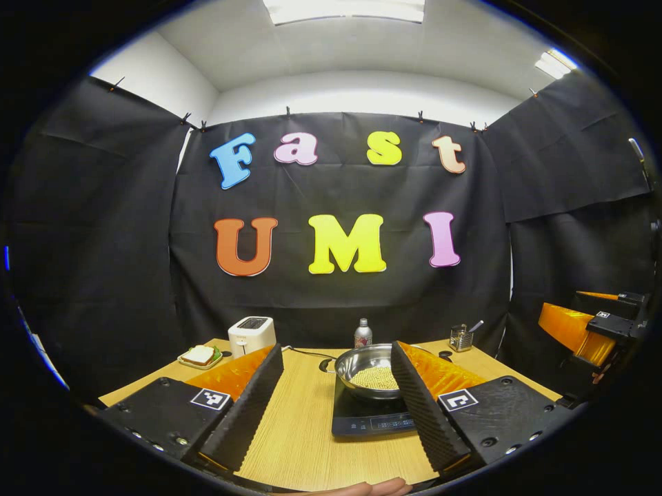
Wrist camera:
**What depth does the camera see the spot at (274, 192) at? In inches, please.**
36.5 inches

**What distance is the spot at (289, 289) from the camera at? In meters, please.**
0.901 meters

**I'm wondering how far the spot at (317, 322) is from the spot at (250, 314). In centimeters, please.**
30.1 centimeters

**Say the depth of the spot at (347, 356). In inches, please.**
19.2 inches

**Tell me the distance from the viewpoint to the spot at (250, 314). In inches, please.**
35.2 inches

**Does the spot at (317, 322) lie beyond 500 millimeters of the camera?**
yes

